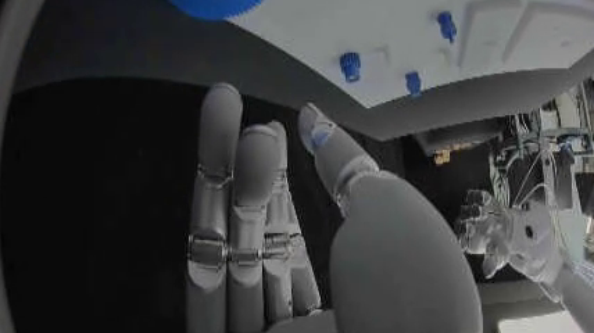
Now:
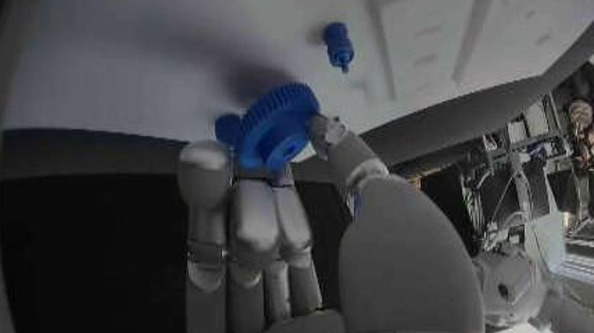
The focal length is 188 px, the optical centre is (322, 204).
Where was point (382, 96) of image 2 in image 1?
[452, 62]
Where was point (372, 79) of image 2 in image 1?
[451, 50]
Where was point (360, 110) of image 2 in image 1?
[434, 70]
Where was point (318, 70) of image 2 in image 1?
[425, 36]
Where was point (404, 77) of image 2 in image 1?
[472, 52]
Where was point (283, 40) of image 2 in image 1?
[418, 14]
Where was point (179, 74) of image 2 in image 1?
[350, 11]
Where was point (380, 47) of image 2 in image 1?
[464, 32]
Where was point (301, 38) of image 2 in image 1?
[427, 16]
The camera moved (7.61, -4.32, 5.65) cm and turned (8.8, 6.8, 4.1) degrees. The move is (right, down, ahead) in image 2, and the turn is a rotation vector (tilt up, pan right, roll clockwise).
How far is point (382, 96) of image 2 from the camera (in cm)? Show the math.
Same point in image 1: (452, 62)
Lens distortion: too large to triangulate
Depth ~ 16.1 cm
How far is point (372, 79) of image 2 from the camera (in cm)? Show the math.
Same point in image 1: (451, 50)
Lens distortion: too large to triangulate
Depth ~ 13.4 cm
